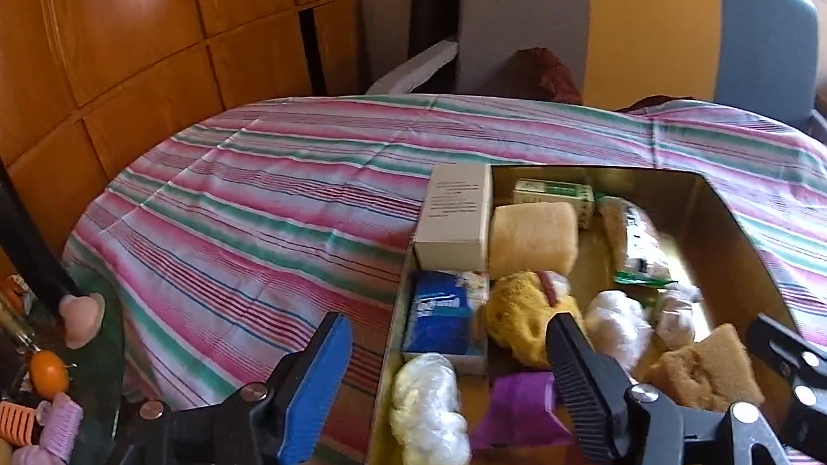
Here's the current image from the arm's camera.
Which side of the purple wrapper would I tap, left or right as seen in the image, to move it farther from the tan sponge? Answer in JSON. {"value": "right"}
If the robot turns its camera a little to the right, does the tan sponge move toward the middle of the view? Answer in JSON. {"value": "yes"}
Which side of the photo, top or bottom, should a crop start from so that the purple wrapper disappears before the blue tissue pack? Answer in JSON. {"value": "bottom"}
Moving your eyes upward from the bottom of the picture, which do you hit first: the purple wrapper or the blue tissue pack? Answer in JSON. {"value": "the purple wrapper"}
